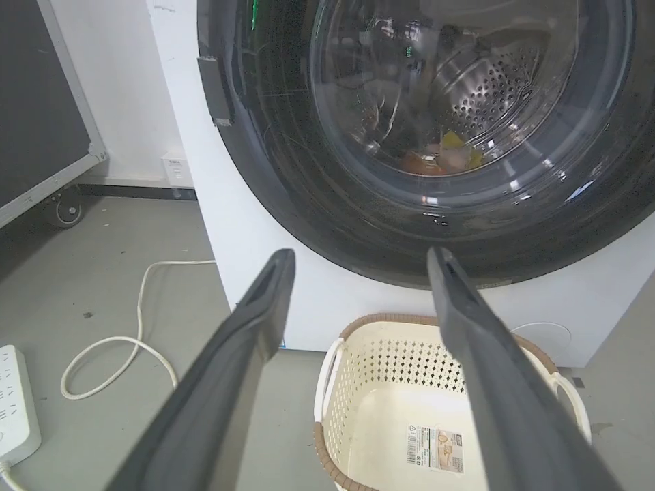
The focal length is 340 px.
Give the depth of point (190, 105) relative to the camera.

36.5 cm

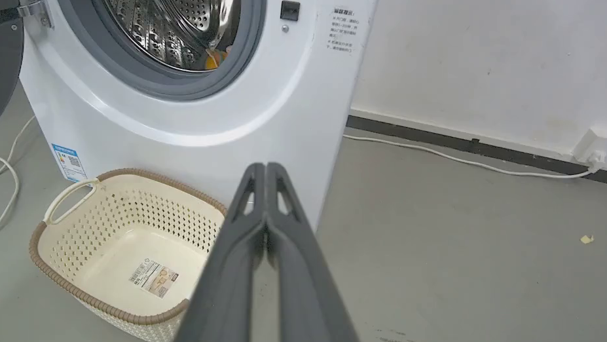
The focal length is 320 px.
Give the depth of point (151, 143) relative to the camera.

55.7 cm

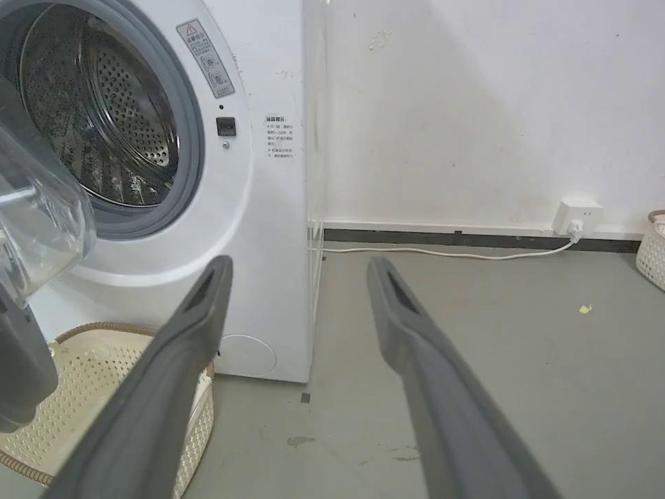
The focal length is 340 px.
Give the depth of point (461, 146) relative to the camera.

91.4 cm

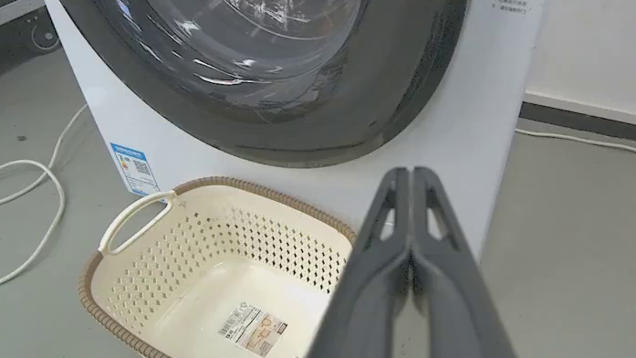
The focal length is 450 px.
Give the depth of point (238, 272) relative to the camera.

73.3 cm

